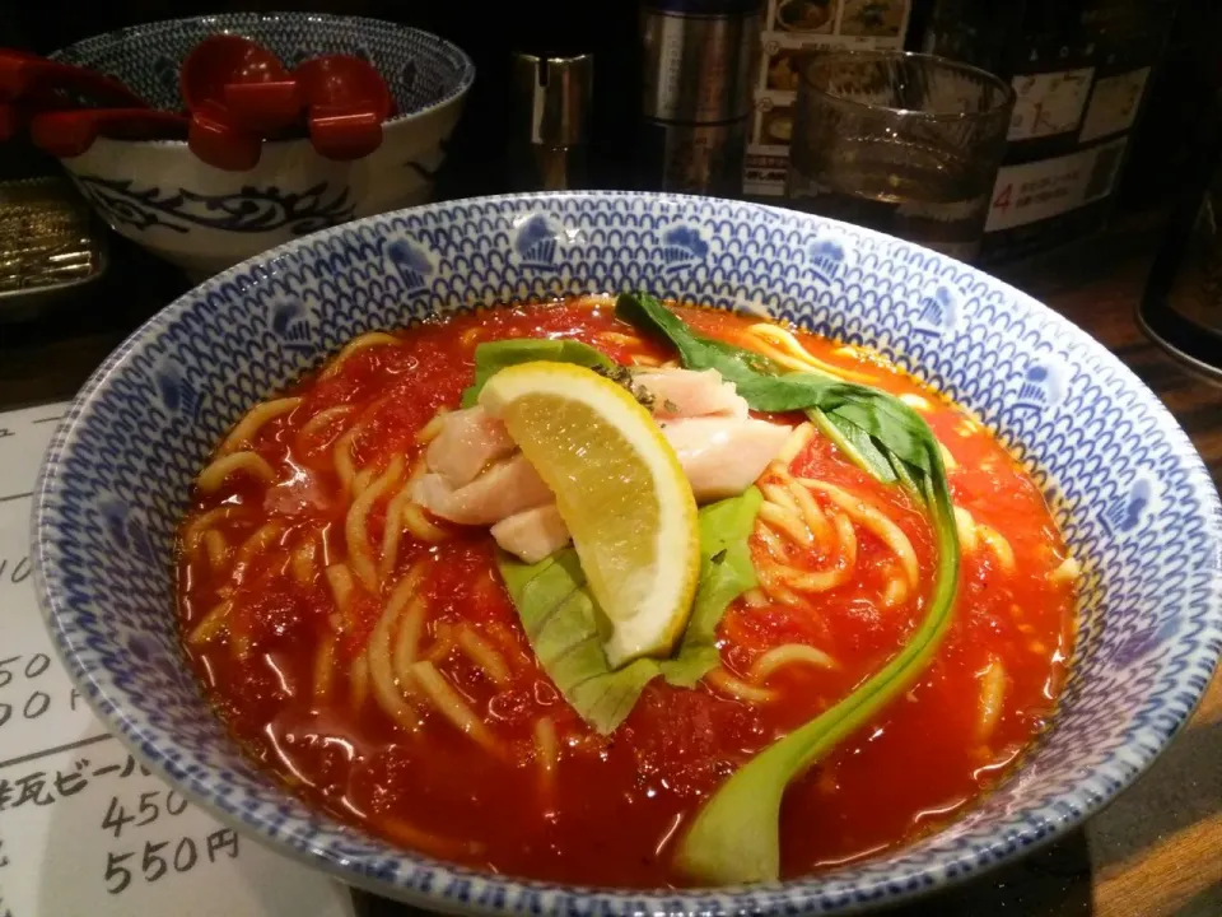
Q: How far apart are the drinking glass located at (899, 145) and the spot at (232, 548) in real space, point to point? Reply in plain English.
A: My estimate is 9.1 inches.
Q: how far away is the blue and white patterned bowl located at (284, 170) from the camera in this shot
Reply in plain English.
A: That's 14.5 inches.
Q: Find the distance between the drinking glass located at (899, 145) and the camera. Reply in plain English.
A: Around 16.0 inches.
Q: How far off is the spot at (232, 548) from whoever took this picture? Reply in plain English.
A: Somewhere near 12.3 inches.
Q: What's the distance between the spot at (777, 74) and the blue and white patterned bowl located at (284, 170)? Reply in plain English.
A: About 7.3 inches, straight-line.
